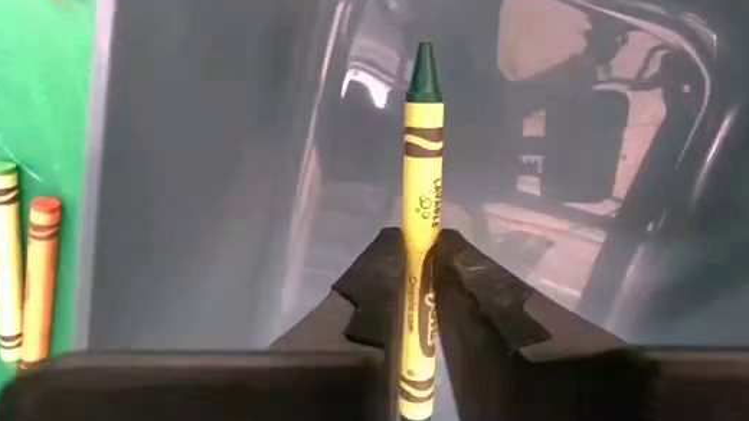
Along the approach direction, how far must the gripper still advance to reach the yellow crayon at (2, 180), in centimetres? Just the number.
5.6
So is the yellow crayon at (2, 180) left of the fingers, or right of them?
left
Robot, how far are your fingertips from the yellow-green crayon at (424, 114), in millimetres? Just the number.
34
